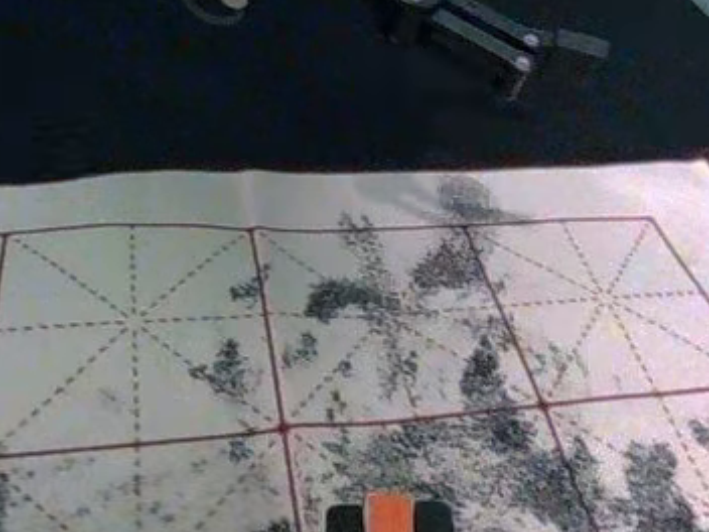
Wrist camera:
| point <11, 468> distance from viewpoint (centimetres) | 25.2 |
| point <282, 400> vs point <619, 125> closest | point <282, 400> |
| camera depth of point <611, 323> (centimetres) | 33.3 |
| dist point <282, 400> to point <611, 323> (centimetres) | 14.4 |
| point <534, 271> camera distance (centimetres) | 34.9 |
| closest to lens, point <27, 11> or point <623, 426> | point <623, 426> |
